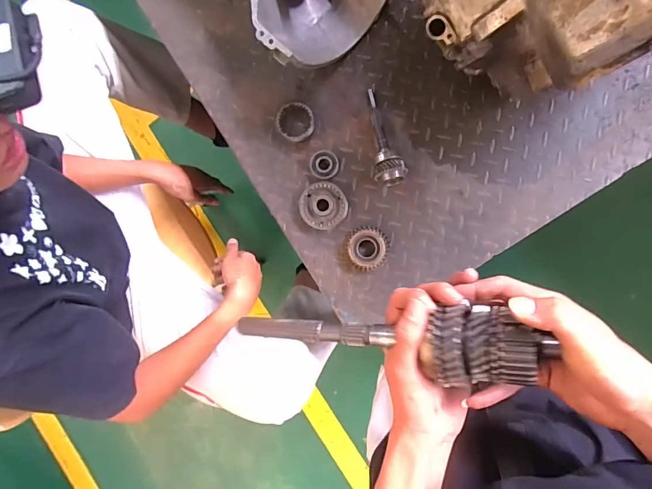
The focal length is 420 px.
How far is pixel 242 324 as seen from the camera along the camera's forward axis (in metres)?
0.417

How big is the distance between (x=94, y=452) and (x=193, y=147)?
112.3 centimetres

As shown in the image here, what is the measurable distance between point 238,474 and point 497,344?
55.95 inches

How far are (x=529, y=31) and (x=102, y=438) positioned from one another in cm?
173.5

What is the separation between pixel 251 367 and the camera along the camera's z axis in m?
0.797

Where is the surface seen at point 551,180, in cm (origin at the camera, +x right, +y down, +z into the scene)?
(37.5, -10.7, 67.3)

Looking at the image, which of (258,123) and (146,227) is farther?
(146,227)

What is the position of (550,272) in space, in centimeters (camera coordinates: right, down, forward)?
(77.8, 9.7, 140.2)

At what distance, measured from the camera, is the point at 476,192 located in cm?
69.1

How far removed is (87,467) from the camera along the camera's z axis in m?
1.517

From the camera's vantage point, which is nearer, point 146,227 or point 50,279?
point 50,279

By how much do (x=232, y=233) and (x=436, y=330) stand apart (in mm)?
1228

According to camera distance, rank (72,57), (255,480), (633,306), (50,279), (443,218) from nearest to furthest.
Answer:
(50,279)
(443,218)
(72,57)
(633,306)
(255,480)

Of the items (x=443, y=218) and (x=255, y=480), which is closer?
(x=443, y=218)

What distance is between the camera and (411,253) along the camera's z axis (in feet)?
2.335

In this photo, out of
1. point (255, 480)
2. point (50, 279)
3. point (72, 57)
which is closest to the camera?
point (50, 279)

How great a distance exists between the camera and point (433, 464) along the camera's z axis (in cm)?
34.3

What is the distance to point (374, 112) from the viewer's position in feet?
2.319

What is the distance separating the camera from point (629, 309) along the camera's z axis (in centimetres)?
130.3

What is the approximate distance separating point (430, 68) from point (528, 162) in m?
0.236

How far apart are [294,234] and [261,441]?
98.3 centimetres

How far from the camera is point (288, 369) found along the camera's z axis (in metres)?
0.813

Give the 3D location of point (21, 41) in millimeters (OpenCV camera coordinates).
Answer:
(-259, -174, 378)
